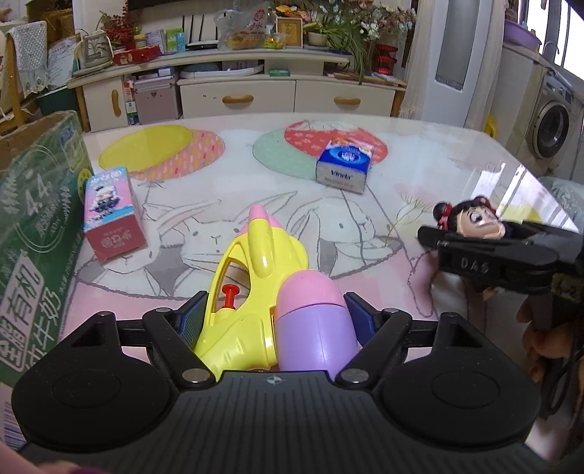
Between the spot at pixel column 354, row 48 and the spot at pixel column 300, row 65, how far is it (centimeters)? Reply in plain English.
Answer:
The distance separating the spot at pixel column 300, row 65 and the spot at pixel column 354, row 48 is roughly 27.6 cm.
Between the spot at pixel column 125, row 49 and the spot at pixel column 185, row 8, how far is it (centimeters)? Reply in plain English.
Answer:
The distance separating the spot at pixel column 185, row 8 and the spot at pixel column 125, row 49 is roughly 34.1 cm.
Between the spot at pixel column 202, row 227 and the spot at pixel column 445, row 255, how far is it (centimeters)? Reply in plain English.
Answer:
The distance separating the spot at pixel column 445, row 255 and the spot at pixel column 202, row 227 is roughly 17.9 cm.
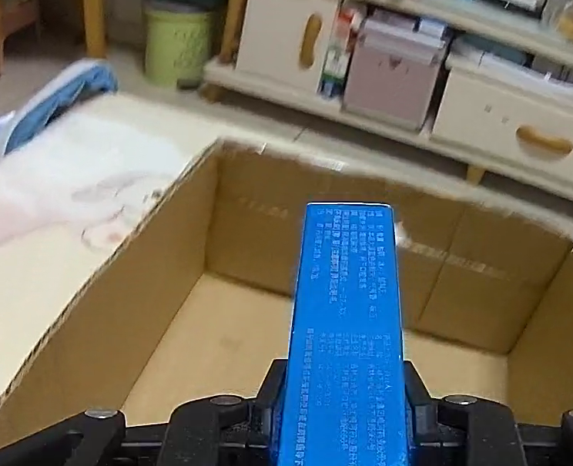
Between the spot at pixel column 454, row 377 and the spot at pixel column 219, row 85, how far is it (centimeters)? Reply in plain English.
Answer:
The distance separating the spot at pixel column 219, row 85 and the spot at pixel column 454, row 377 is roughly 122.6 cm.
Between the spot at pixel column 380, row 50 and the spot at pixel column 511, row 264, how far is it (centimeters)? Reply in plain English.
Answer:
The distance separating the spot at pixel column 511, row 264 and the spot at pixel column 380, row 50 is roughly 97.0 cm.
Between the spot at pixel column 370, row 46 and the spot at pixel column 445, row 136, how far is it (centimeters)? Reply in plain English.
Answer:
The distance separating the spot at pixel column 445, row 136 and the spot at pixel column 370, row 46 is roughly 25.0 cm.
